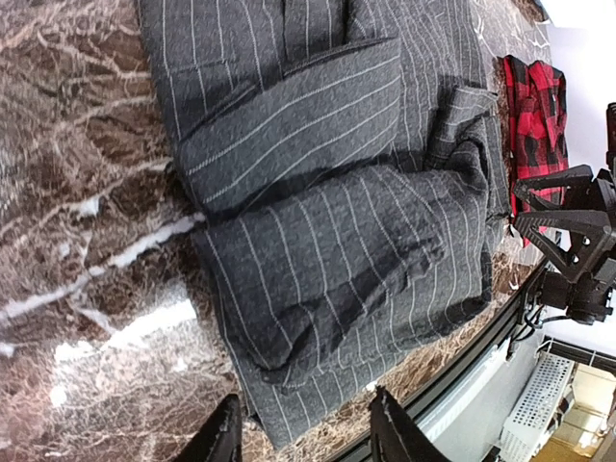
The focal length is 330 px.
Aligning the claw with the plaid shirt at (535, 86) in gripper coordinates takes 287 mm right and 127 mm up.
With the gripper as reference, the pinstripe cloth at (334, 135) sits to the right.
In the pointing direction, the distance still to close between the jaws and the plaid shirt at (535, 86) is 293 mm.
